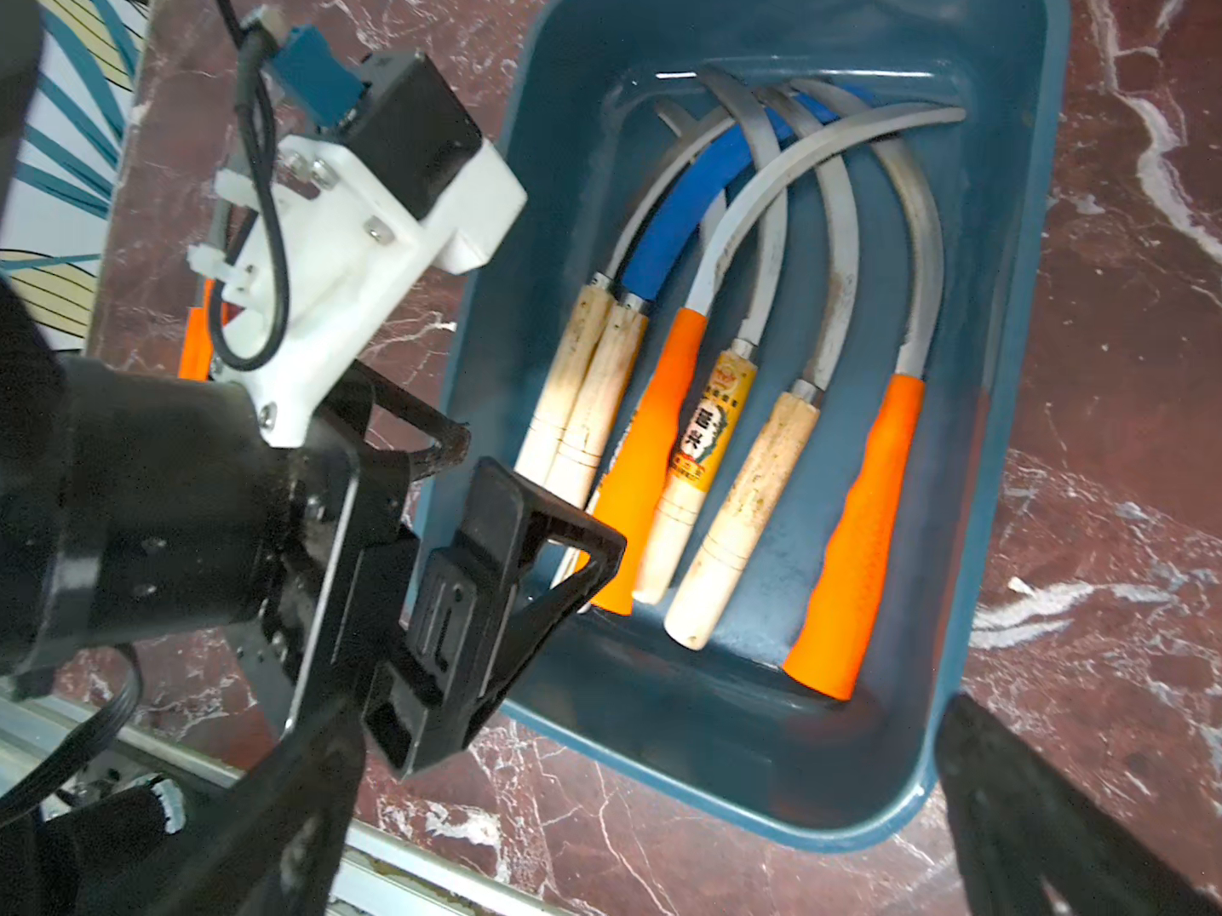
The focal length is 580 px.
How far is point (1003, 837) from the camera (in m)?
0.080
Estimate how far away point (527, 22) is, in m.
0.404
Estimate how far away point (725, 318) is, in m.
0.320
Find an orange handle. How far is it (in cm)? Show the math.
Location: (826, 658)
Opposite edges: (814, 688), (924, 392)
Apparent span = √((924 − 814)² + (688 − 392)²) = 316 px
True span ≈ 14.1 cm
Distance from the camera = focal length × true span ÷ apparent span = 580 × 14.1 ÷ 316 = 25.9 cm
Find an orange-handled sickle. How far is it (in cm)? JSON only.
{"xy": [843, 605], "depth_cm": 26.9}
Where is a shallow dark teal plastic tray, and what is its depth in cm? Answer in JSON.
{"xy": [923, 9], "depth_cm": 27.6}
